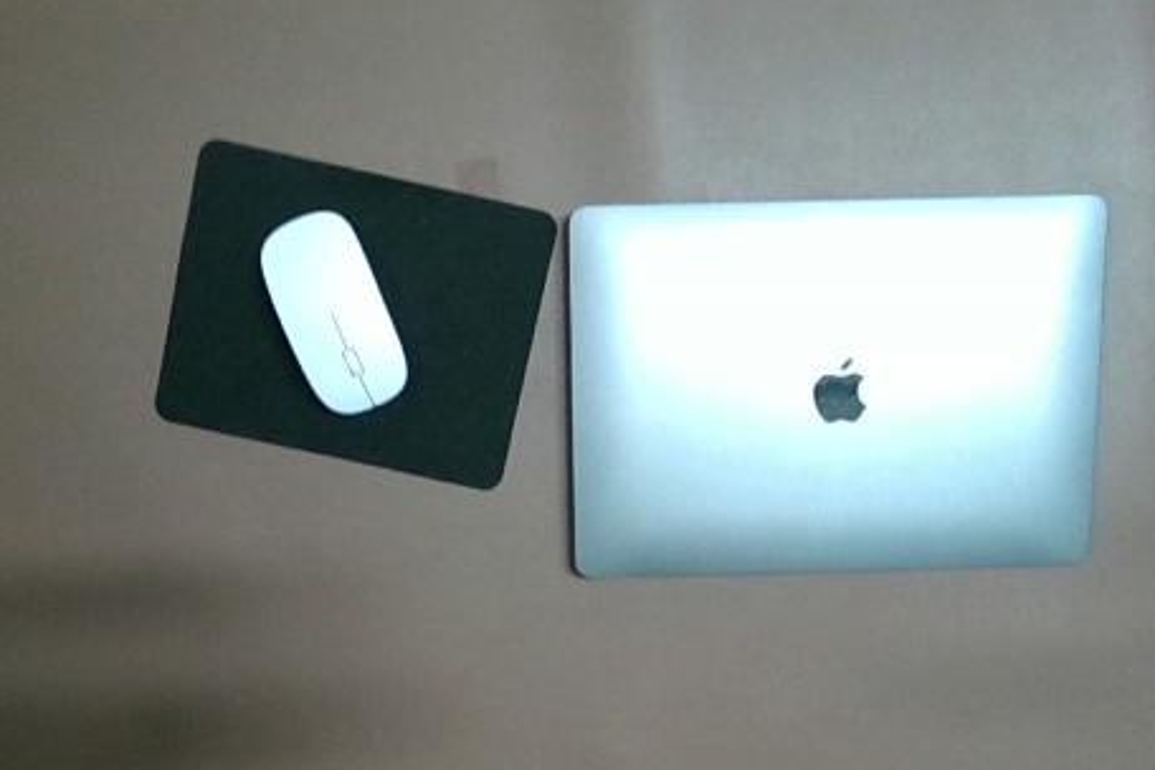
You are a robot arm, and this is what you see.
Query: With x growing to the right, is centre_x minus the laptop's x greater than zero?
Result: no
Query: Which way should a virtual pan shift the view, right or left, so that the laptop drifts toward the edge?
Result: left
